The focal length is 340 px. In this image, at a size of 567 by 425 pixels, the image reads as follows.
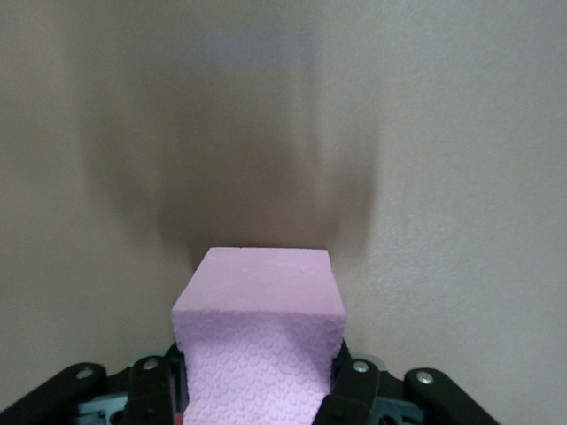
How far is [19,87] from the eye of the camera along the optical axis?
6.63 inches

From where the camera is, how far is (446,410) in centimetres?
9.2

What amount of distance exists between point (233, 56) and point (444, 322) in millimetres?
168

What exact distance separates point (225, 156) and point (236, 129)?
0.014m

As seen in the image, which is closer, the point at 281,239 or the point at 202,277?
the point at 202,277

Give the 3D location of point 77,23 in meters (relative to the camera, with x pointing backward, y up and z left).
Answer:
(-0.157, 0.089, 0.096)

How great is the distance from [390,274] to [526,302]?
6.9 centimetres

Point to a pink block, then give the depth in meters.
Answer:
(258, 336), 0.118 meters

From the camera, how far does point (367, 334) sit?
18.5cm

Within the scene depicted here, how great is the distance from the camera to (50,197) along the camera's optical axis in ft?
0.601

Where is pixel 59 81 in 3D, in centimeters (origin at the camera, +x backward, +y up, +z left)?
(-16.6, 6.5, 11.0)

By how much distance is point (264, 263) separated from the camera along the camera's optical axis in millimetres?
155

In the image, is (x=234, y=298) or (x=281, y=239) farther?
(x=281, y=239)

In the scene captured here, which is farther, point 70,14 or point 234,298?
point 70,14

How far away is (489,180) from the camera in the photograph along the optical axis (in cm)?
15.6

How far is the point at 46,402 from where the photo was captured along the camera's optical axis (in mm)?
94

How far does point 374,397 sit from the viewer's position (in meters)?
0.096

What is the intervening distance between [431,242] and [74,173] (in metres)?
0.185
